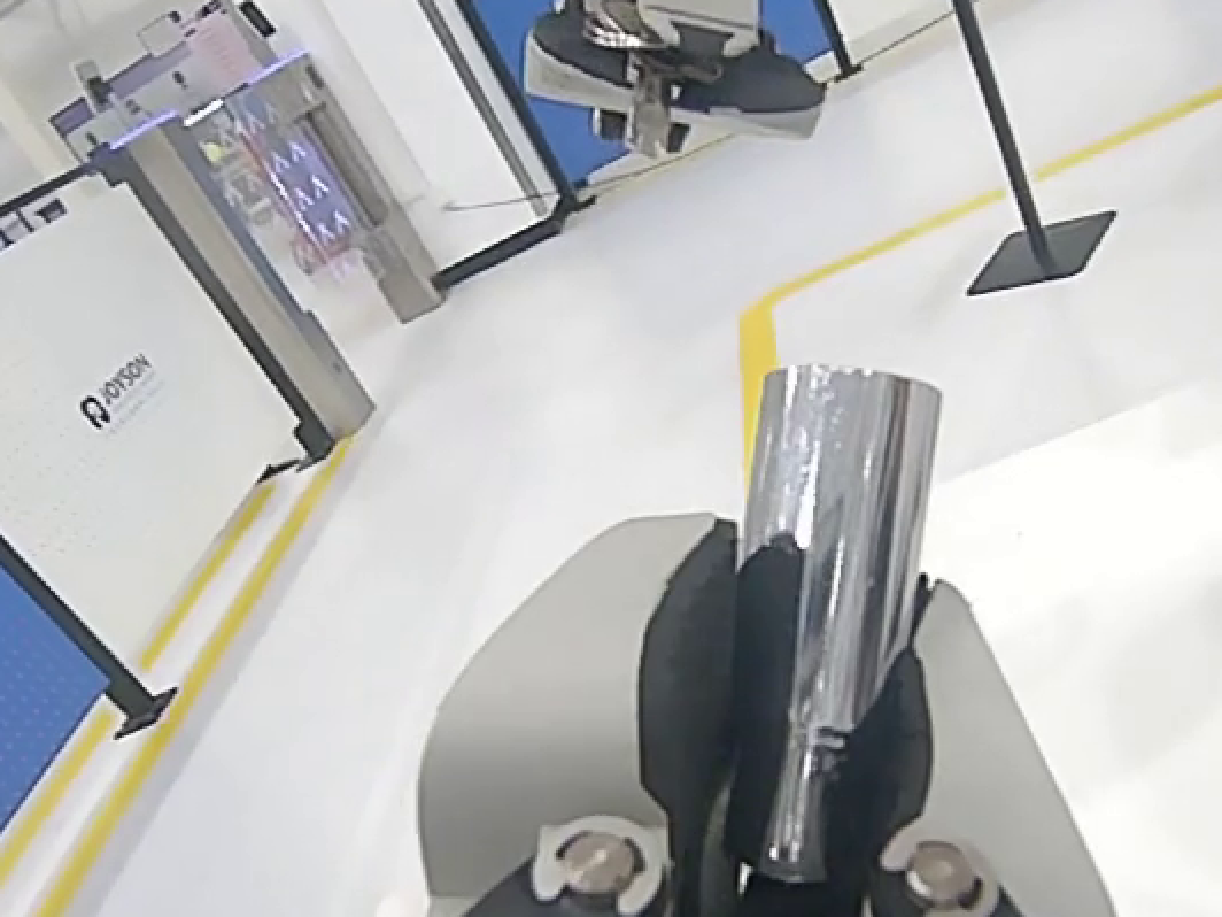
1. Teleop here, how wide is the chrome cylinder so I can set the jaws?
0.7 inches
2. Looking at this photo, what's the depth of the chrome cylinder?
(A) 6.4 inches
(B) 4.2 inches
B
3. How long is the chrome cylinder, measured along its longest visible side?
(A) 4.1 inches
(B) 2.0 inches
B
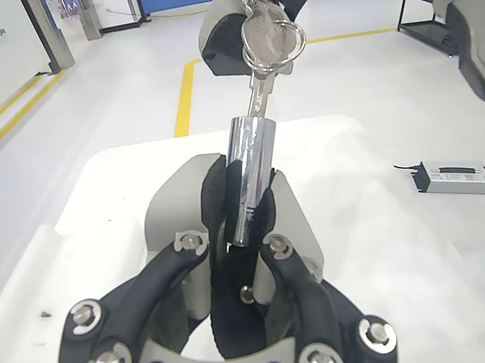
4. Looking at this photo, what's the depth of the chrome cylinder?
(A) 9.7 inches
(B) 4.6 inches
(C) 6.7 inches
B
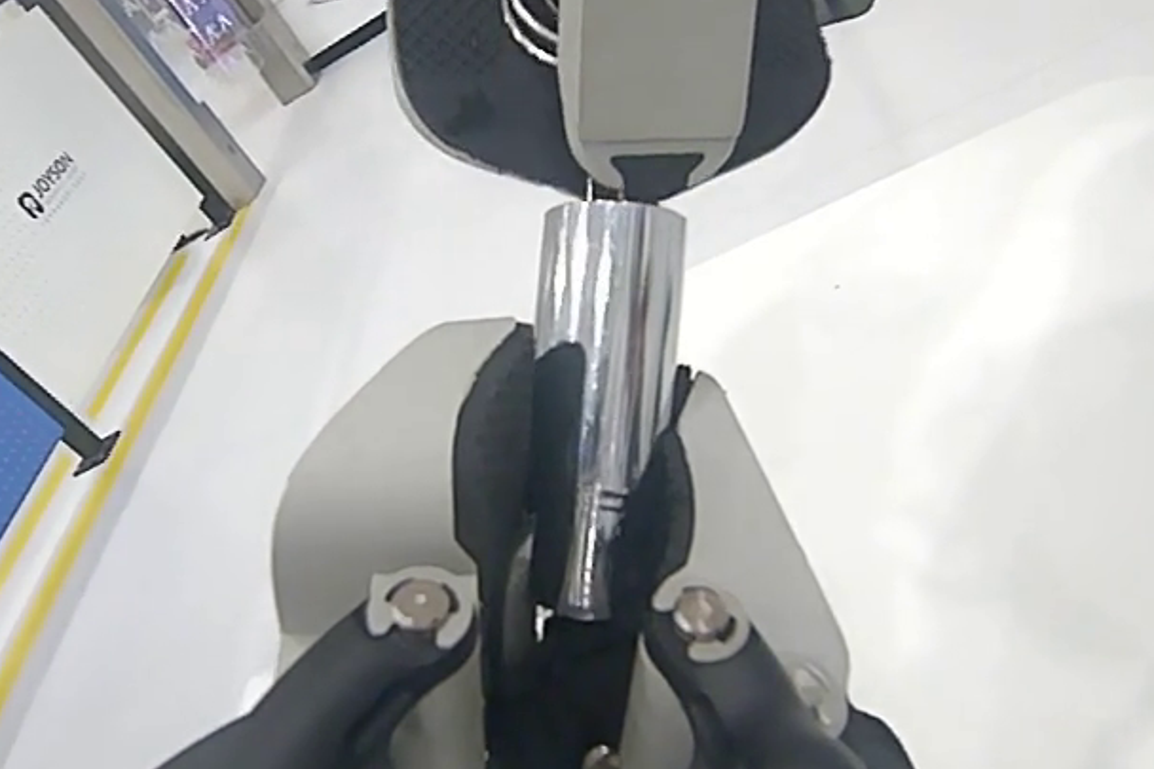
5. Looking at this photo, what's the depth of the chrome cylinder?
(A) 4.3 inches
(B) 14.7 inches
(C) 8.0 inches
A
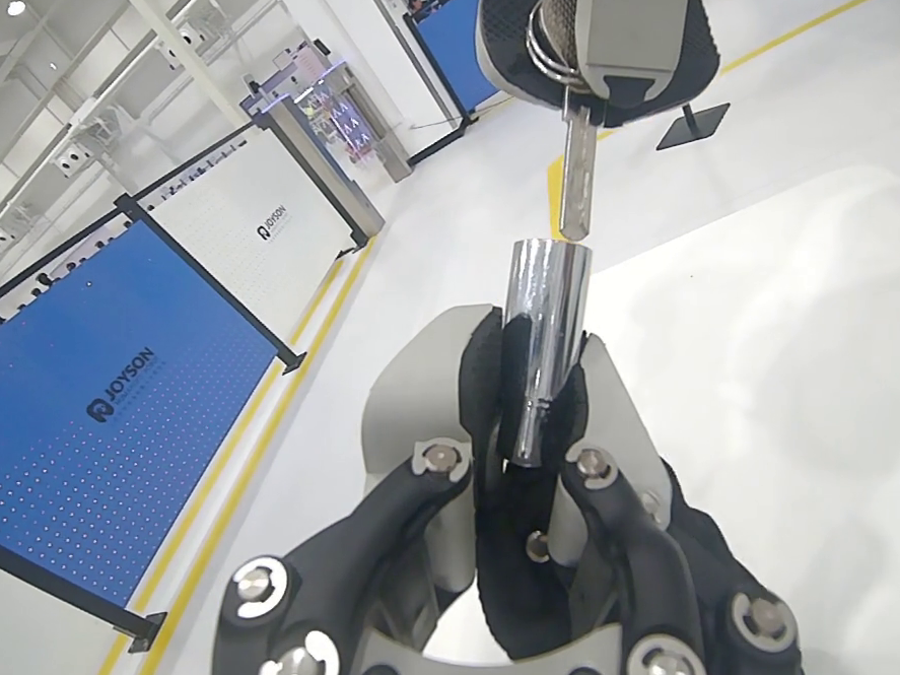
6. Looking at this photo, what's the depth of the chrome cylinder seen at (x=549, y=271)?
(A) 4.2 inches
(B) 6.5 inches
A
